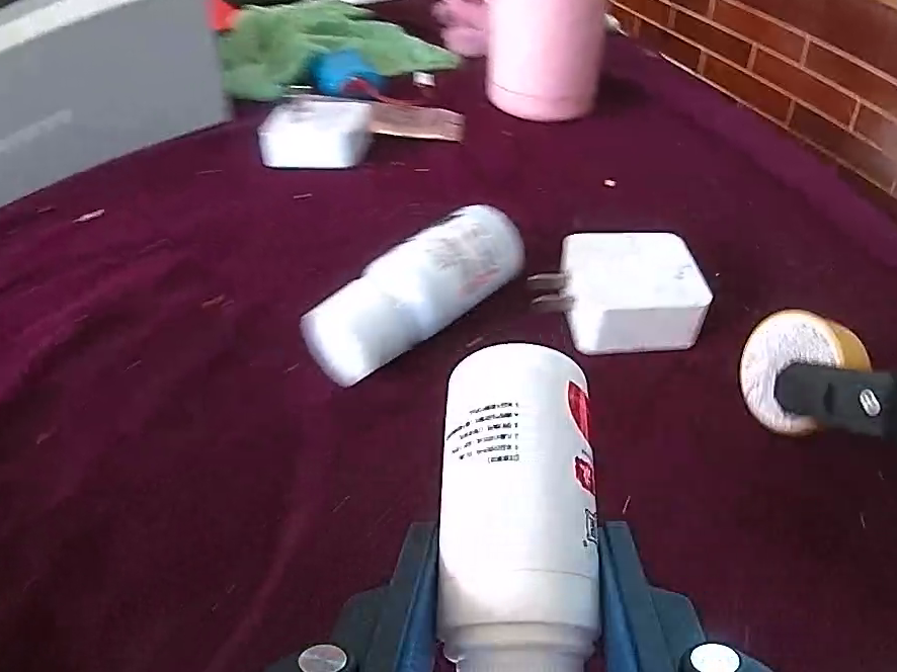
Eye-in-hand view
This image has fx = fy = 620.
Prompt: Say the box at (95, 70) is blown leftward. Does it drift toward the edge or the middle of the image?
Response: the edge

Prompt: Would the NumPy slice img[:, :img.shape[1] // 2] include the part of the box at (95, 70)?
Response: yes

